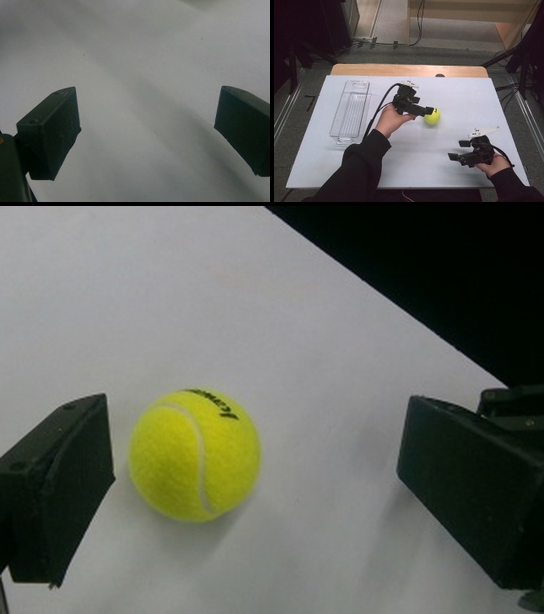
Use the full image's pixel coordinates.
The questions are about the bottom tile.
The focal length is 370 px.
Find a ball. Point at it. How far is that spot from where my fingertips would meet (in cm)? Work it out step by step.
Where the fingertips would meet: pixel (250, 416), depth ≈ 11.2 cm
Ball: pixel (196, 454), depth ≈ 15.9 cm
Forward = object depth - fingertip depth = 15.9 - 11.2 = 4.7 cm
Right of the fingertips ≈ -1.9 cm
Down from the fingertips ≈ 1.7 cm
Straight-line distance = sqrt(forward^2 + right^2 + down^2) = sqrt(4.7^2 + (-1.9)^2 + 1.7^2) = 5.3 cm
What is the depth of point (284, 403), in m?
0.273
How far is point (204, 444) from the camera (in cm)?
16.0
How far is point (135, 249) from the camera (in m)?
0.305
